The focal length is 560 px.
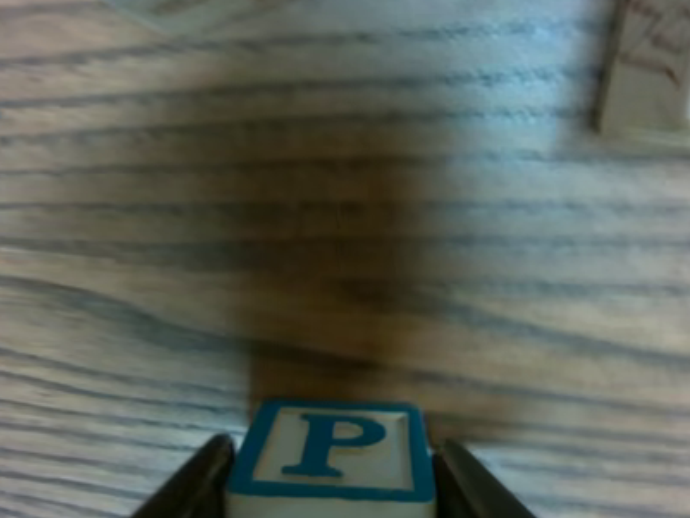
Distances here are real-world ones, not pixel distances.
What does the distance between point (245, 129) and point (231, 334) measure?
0.04 metres

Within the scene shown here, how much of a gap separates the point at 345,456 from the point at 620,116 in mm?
66

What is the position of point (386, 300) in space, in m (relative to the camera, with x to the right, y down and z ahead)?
(0.007, 0.007, 0.100)

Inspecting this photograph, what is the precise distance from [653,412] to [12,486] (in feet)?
0.41

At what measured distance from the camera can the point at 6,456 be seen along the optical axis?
111 millimetres

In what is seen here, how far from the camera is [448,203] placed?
0.316ft

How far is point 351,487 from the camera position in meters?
0.08

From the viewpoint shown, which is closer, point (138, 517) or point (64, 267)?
point (138, 517)

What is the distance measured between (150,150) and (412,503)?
0.07m

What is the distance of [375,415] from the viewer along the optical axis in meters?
0.10

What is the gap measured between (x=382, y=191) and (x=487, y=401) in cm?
4.3

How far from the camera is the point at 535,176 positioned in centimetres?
9.5

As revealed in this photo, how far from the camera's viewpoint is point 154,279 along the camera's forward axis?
10.2 cm

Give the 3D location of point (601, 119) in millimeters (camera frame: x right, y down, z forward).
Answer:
(41, -22, 91)

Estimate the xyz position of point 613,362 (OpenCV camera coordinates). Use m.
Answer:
(0.048, 0.018, 0.100)

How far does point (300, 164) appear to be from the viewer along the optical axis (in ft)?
0.32

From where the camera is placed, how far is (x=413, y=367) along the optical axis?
0.10 metres

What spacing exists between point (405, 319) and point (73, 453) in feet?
0.24

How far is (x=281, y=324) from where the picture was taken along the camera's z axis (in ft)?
0.34

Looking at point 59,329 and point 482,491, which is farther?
point 59,329

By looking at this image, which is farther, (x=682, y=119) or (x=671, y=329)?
(x=671, y=329)
